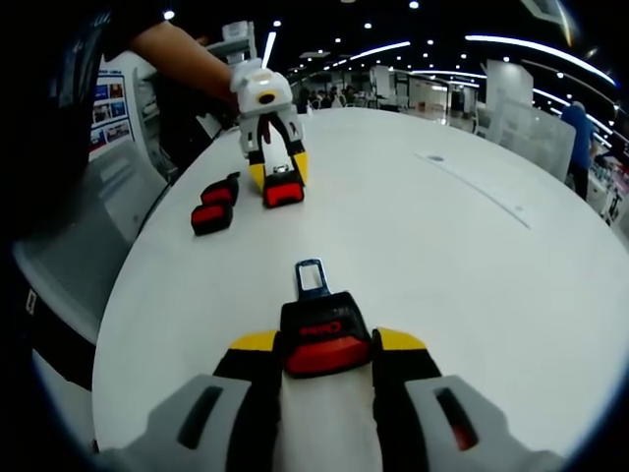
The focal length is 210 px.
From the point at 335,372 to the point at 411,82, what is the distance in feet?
23.072

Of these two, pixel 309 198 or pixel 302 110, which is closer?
pixel 309 198

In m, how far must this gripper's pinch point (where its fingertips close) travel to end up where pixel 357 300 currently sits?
0.038

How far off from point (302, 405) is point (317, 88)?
23.242 ft

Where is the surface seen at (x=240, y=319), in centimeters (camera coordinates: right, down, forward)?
(-6.3, 6.0, 14.4)

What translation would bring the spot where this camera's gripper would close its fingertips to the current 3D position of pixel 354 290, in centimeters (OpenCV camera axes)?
(2.1, -2.3, 3.2)

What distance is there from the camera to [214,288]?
16.8cm

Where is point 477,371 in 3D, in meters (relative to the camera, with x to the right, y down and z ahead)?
(0.106, 0.089, 0.090)

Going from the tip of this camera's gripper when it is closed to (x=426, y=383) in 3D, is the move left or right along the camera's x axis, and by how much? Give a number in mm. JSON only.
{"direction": "right", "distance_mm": 33}

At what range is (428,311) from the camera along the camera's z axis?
134 millimetres

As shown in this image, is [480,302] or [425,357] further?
[480,302]

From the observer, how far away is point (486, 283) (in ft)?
0.465

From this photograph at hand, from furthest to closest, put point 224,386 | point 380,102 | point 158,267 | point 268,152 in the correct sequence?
point 380,102 > point 268,152 > point 158,267 > point 224,386

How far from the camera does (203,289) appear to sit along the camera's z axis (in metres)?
0.167

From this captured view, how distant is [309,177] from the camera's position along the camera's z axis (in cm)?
32.9

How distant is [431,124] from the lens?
77.4 centimetres

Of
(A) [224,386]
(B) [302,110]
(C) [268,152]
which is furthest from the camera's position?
(B) [302,110]

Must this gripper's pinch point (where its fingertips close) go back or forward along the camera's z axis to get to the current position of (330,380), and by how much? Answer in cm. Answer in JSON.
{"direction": "back", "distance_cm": 1.9}

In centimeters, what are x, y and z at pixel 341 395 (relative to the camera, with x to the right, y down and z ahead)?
(1.2, 9.2, 9.8)

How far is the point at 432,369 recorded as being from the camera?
2.50 inches

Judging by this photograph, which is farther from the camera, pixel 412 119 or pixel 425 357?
pixel 412 119

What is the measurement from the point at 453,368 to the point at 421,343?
0.054 meters

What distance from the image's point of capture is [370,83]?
192.06 inches

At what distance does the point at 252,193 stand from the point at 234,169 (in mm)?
168

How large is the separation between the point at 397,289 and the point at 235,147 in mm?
689

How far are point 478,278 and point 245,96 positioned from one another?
12.98 inches

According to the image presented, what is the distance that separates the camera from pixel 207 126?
38.96 inches
